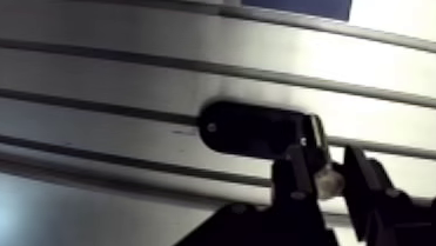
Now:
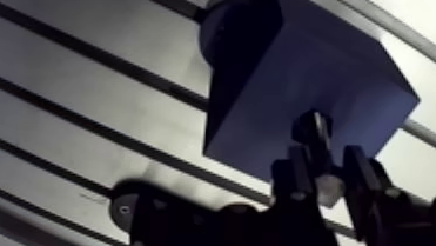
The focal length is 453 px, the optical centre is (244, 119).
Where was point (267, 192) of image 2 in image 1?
[318, 76]
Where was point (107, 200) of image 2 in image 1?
[196, 128]
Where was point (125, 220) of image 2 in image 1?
[213, 138]
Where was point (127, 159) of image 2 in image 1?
[203, 83]
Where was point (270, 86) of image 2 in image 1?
out of view
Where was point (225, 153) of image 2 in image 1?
out of view
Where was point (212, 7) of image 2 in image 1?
out of view
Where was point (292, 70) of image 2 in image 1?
out of view
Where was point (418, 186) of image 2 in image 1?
out of view
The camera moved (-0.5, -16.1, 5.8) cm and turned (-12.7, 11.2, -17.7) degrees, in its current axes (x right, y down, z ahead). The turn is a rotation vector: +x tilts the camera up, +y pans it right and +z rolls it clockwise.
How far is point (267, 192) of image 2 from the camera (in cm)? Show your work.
Same point in image 1: (318, 76)
Lens distortion: small
Corrected for the turn = (318, 76) rotated by (12.7, -11.2, 17.7) degrees = (257, -14)
Parallax in y = -14 − 192 = -206 px
Pixels from centre = -14 − 119 = -133 px
Depth = (focal length × move down − pixels from centre × move ahead) / parallax = (453 × (-16.1) − (-133) × 5.8) / (-206) = (-7293.3 − (-771.4)) / (-206) = -6521.9 / (-206) = 31.7 cm
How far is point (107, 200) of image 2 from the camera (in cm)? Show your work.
Same point in image 1: (196, 128)
Lens distortion: too large to triangulate
Depth by eye ≈ 31.9 cm
